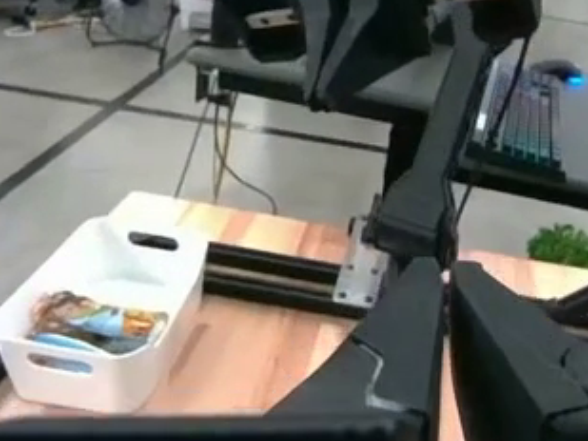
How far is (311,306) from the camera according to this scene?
2.357 ft

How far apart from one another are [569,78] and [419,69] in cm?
44.7

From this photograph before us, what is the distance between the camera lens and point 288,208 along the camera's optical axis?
2.460 m

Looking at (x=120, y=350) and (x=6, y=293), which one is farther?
(x=6, y=293)

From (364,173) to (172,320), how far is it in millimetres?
2181

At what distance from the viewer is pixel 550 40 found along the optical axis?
14.784 ft

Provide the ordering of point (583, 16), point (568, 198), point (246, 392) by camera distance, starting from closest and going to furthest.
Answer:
point (246, 392) → point (568, 198) → point (583, 16)

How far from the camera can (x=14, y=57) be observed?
361.6 centimetres

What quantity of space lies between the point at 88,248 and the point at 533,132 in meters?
0.682

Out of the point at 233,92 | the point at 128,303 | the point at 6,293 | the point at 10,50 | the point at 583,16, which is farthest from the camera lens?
the point at 583,16

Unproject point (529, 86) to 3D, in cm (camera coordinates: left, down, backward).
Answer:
(-45.6, -26.0, -113.0)

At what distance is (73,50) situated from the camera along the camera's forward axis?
12.373ft

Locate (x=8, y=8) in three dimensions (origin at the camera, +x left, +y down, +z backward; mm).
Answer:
(1754, -1326, -4028)

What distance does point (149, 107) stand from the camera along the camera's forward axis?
320.9 cm

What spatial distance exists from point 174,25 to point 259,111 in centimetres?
109.7

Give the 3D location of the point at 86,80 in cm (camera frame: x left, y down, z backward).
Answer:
(108.4, -74.8, -341.6)

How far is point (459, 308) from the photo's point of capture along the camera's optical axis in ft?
0.285

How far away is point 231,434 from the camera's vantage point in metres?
0.036

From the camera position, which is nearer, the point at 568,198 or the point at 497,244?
the point at 568,198

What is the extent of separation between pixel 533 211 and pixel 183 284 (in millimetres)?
2010

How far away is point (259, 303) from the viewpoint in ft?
2.395

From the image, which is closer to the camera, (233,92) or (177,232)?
(177,232)

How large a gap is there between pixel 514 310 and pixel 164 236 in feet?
2.210
